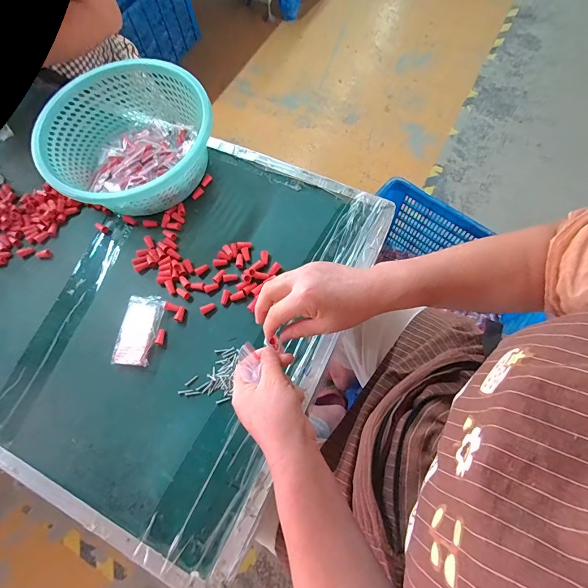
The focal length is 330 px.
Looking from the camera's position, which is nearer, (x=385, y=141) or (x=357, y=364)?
(x=357, y=364)

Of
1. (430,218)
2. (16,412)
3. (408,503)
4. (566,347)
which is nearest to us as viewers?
(566,347)

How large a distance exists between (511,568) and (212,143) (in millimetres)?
666

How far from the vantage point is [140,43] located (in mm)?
1620

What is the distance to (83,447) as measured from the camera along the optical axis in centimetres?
44.4

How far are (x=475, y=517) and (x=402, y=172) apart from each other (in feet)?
5.129

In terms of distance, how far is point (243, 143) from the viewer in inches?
63.21

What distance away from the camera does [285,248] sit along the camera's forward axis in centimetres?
53.6

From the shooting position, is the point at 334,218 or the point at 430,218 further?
the point at 430,218

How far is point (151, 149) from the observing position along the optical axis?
57.8 cm

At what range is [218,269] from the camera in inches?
20.84

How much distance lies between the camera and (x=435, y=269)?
0.344 metres

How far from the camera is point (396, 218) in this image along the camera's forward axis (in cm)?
123.1

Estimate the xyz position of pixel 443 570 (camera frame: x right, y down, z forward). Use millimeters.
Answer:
(83, 153, 184)

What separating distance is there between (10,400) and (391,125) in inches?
65.32

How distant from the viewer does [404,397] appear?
1.212 feet

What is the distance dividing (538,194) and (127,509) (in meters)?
1.892

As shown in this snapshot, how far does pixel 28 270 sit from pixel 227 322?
355 millimetres

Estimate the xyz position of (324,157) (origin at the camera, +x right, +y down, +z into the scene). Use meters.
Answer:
(0.144, -0.640, 1.558)

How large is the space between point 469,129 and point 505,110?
8.36 inches

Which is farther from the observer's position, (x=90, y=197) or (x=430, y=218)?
(x=430, y=218)

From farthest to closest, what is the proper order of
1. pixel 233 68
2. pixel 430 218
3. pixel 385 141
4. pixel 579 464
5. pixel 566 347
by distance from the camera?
pixel 233 68
pixel 385 141
pixel 430 218
pixel 566 347
pixel 579 464

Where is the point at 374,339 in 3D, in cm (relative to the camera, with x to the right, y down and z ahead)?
(14.3, 8.0, 59.0)
